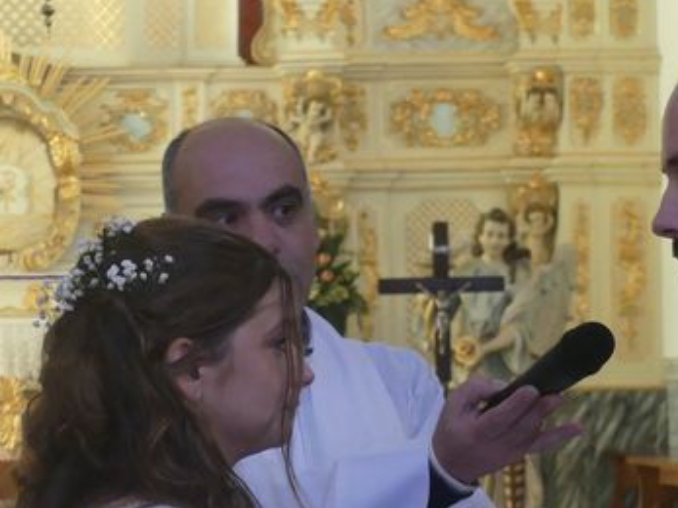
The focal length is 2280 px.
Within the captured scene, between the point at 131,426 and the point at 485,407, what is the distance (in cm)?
80

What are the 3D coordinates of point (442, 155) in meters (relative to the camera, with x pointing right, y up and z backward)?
(0.67, 0.64, -14.72)

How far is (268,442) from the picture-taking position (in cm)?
260

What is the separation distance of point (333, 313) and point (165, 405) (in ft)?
33.2

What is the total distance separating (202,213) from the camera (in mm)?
3572

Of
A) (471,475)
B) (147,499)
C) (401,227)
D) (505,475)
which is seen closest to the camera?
(147,499)

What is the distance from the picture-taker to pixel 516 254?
14.0 meters

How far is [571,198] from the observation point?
47.3 ft

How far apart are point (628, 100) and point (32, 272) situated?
3.92m

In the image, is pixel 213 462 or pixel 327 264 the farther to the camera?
pixel 327 264

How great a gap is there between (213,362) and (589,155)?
39.5 ft

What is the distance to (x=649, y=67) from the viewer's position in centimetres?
1451

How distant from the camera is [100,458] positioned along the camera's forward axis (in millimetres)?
2472

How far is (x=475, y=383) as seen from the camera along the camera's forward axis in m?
3.17

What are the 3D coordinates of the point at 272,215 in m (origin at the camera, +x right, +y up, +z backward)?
(-0.10, 0.06, -3.54)

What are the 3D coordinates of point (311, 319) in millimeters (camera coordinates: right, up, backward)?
(-45, -107, -3709)

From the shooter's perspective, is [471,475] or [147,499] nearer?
[147,499]

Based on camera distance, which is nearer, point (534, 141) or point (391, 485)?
point (391, 485)

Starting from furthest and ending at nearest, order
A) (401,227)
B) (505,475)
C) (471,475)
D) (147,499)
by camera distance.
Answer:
(401,227) → (505,475) → (471,475) → (147,499)

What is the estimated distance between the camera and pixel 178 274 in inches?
101

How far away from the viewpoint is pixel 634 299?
1442 cm

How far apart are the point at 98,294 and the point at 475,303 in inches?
441

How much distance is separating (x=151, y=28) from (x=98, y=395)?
1261 centimetres
